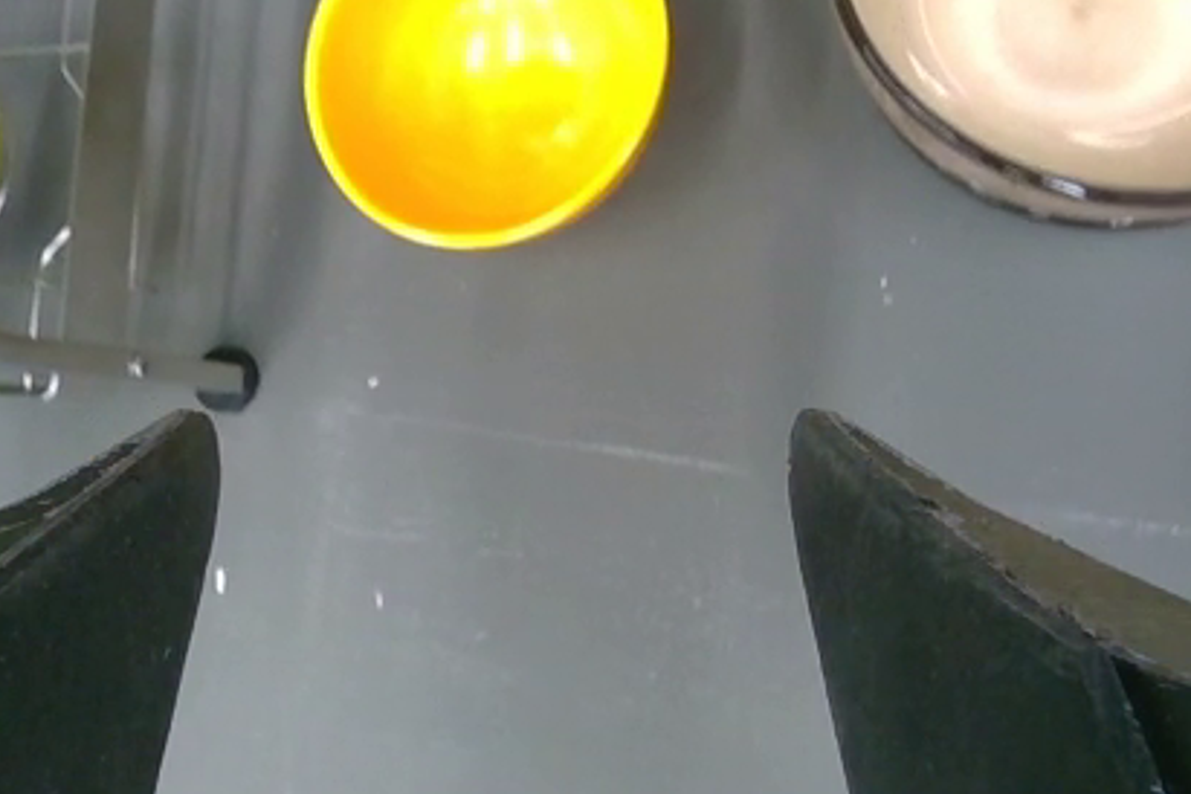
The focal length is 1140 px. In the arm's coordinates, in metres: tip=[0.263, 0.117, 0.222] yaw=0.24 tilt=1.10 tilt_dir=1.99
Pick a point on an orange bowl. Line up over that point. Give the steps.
Orange bowl: pixel (488, 53)
Going straight down, the gripper lands at: (740, 473)
Gap right in the picture: about -0.071 m
Gap up in the picture: about 0.132 m
Picture right, in the arm's axes = (cos(yaw), sin(yaw)) = (cos(0.24), sin(0.24)) = (0.971, 0.238)
Picture up, in the arm's axes = (-sin(yaw), cos(yaw)) = (-0.238, 0.971)
Move = gap right * picture right + gap up * picture up = -0.071 * (0.971, 0.238) + 0.132 * (-0.238, 0.971) = (-0.100, 0.111) m
Goal = tip + move = (0.263, 0.117) + (-0.100, 0.111) = (0.163, 0.228) m
Length of the move = sqrt((-0.100)^2 + 0.111^2) = 0.149 m
Lined up already (within 0.02 m)? 0.149 >= 0.02, so no
